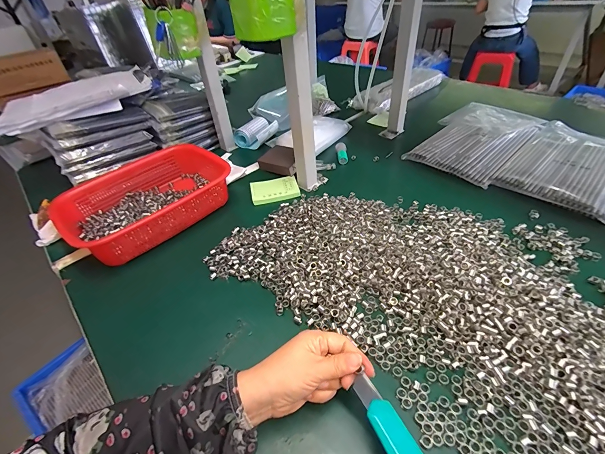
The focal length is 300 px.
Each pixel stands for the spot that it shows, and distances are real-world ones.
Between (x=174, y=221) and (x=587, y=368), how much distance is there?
58.1 cm

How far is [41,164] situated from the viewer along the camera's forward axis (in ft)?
2.973

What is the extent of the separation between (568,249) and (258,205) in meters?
0.514

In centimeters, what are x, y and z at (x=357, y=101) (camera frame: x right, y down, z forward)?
(16.9, -38.7, 93.2)

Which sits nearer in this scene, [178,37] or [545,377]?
[545,377]

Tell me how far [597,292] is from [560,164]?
1.040 feet

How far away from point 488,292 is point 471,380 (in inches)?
4.57

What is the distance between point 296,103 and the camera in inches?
20.40

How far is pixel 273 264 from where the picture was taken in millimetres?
468

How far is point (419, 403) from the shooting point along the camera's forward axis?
0.310m

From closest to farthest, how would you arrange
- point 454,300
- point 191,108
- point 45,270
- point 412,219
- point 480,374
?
point 480,374 → point 454,300 → point 412,219 → point 191,108 → point 45,270

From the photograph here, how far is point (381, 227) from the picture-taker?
50.9cm

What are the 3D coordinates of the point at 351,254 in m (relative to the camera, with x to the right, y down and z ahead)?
(0.072, 0.041, 0.449)

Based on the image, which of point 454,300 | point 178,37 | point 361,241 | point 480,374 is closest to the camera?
point 480,374

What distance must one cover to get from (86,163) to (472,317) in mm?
753

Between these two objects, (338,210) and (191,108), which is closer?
(338,210)

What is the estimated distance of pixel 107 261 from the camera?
488mm

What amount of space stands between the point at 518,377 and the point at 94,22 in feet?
7.338

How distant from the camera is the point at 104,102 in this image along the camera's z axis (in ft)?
2.109

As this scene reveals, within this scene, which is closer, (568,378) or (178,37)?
(568,378)

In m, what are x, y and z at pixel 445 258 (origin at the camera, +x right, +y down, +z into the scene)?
(0.207, 0.046, 0.438)

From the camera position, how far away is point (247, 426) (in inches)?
10.88

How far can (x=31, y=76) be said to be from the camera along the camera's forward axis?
115.9 centimetres
